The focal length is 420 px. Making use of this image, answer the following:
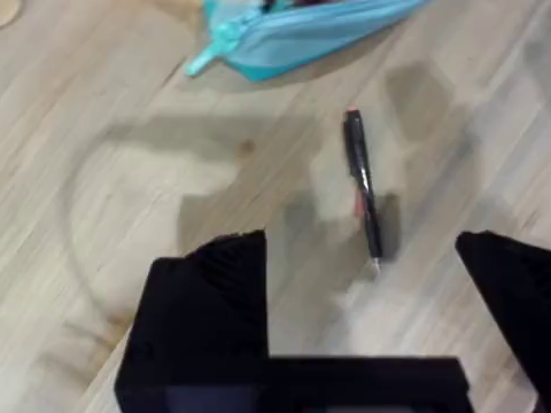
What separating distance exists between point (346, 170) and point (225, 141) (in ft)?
0.348

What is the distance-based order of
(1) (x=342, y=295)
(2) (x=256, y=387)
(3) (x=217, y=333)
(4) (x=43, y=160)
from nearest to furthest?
(2) (x=256, y=387) < (3) (x=217, y=333) < (4) (x=43, y=160) < (1) (x=342, y=295)

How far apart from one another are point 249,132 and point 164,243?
0.379ft

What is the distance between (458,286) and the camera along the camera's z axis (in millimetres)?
383

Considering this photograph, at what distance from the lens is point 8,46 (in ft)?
1.040

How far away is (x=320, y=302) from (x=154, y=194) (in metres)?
0.168

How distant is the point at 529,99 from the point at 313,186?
218mm

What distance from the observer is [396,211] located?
371mm

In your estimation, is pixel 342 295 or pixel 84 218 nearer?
pixel 84 218

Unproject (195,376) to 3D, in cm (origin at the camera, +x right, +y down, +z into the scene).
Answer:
(-1.9, 4.0, 9.8)

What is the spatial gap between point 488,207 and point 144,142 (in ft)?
1.013

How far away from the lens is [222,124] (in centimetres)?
34.4

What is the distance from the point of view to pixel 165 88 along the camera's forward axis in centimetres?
33.6

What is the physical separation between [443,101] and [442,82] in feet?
0.056

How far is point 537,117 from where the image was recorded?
390 mm

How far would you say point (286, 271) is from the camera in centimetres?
35.7

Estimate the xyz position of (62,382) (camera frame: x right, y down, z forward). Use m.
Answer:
(-0.172, 0.142, 0.333)

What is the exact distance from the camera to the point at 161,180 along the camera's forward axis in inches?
13.32

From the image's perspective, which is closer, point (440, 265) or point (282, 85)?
point (282, 85)

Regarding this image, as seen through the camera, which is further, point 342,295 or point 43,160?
point 342,295

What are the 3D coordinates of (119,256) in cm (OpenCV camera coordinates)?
(-12.6, 4.0, 33.6)

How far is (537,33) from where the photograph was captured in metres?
0.387

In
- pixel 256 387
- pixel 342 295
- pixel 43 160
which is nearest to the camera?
pixel 256 387
